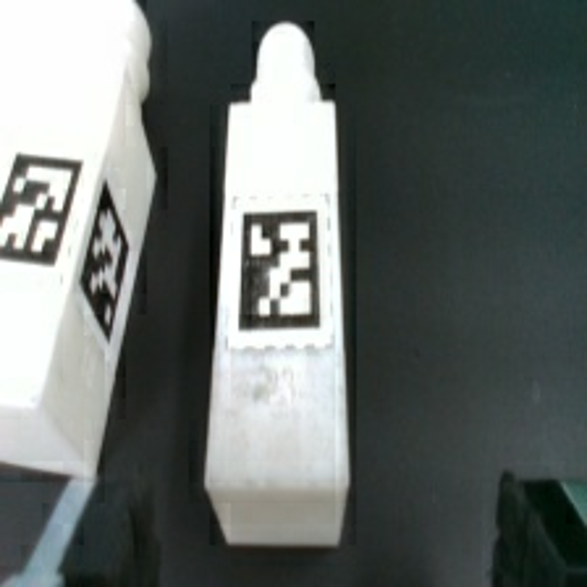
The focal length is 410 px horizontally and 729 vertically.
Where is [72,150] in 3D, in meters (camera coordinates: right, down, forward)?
(-0.062, -0.021, 0.114)

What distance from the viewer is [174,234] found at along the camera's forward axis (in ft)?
0.464

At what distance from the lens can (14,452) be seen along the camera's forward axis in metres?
0.109

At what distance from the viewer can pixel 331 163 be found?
110 millimetres

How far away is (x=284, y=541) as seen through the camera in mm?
106

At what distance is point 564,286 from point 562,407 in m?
0.025

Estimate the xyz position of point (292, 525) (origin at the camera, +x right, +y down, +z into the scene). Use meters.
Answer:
(-0.001, 0.031, 0.098)

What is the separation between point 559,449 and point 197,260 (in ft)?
0.373

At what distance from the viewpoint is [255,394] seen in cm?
9.1

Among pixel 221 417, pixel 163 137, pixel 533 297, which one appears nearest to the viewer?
pixel 221 417

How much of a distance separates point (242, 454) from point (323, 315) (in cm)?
2.6

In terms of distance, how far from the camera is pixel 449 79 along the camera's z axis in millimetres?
162

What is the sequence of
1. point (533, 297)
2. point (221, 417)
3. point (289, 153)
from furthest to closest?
point (533, 297)
point (289, 153)
point (221, 417)

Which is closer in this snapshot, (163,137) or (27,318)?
(27,318)

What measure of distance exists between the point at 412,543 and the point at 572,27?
0.143 metres

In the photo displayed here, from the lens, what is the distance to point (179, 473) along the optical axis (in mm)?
117

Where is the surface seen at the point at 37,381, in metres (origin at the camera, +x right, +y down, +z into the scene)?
(-0.058, 0.012, 0.093)

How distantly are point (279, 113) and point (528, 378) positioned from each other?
0.086 metres

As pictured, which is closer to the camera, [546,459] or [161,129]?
[546,459]

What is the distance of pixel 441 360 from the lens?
0.127m

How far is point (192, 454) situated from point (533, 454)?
0.097 m

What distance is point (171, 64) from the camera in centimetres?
16.7

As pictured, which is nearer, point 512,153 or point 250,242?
point 250,242
